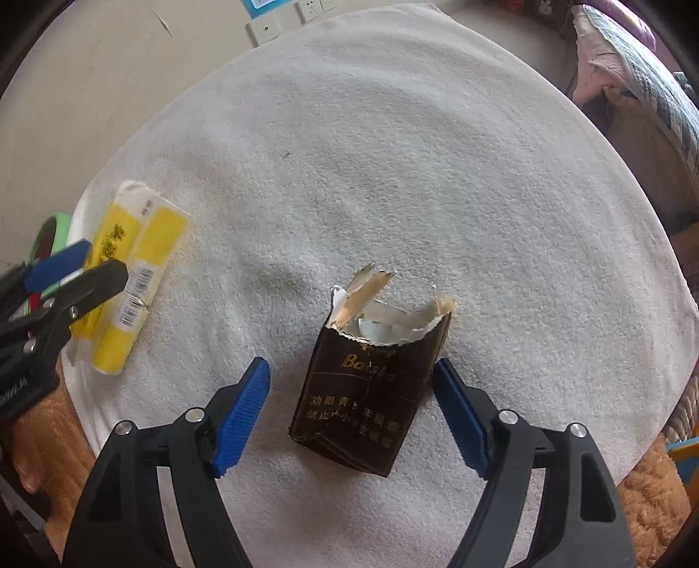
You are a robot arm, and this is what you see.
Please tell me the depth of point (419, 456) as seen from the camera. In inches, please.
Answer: ~4.3 inches
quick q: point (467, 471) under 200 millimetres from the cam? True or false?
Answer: true
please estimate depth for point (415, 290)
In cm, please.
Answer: ~12.3 centimetres
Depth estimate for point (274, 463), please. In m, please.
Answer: ~0.117 metres
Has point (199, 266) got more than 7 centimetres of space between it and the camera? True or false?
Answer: true
